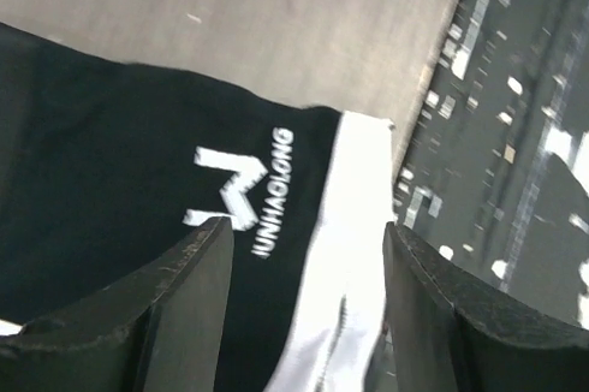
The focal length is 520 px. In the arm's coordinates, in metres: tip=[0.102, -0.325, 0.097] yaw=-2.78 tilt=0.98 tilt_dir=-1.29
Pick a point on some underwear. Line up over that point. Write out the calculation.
Underwear: at (97, 150)
Where the gripper would land: (284, 231)
Gap right in the image ≈ -0.078 m
Gap up in the image ≈ 0.033 m
Image right, in the arm's axes = (cos(yaw), sin(yaw)) = (cos(-2.78), sin(-2.78)) = (-0.935, -0.354)
Image up, in the arm's axes = (-sin(yaw), cos(yaw)) = (0.354, -0.935)
Move = gap right × image right + gap up × image up = -0.078 × (-0.935, -0.354) + 0.033 × (0.354, -0.935) = (0.085, -0.003) m
New position = tip + move = (0.102, -0.325) + (0.085, -0.003) = (0.187, -0.328) m
Distance to move = √(0.085² + (-0.003)²) = 0.085 m
Already lined up (within 0.02 m)? 0.085 ≥ 0.02, so no
